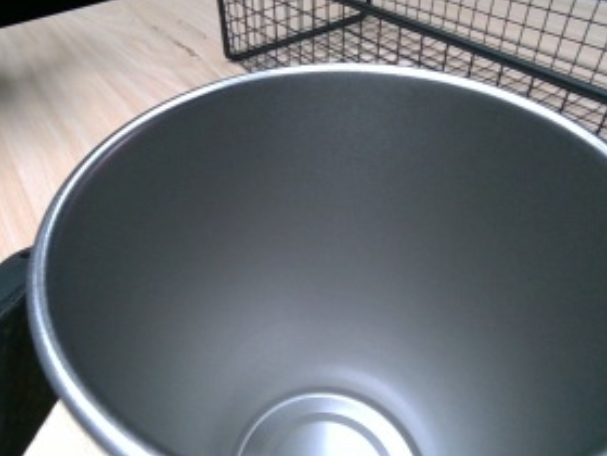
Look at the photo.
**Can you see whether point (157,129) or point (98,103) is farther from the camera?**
point (98,103)

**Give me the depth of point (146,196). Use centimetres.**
8.8 cm

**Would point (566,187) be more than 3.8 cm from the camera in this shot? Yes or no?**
yes

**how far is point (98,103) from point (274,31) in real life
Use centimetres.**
16.7 cm

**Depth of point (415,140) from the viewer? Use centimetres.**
10.2 cm

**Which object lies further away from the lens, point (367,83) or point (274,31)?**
point (274,31)

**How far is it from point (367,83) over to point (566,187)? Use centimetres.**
4.2 cm

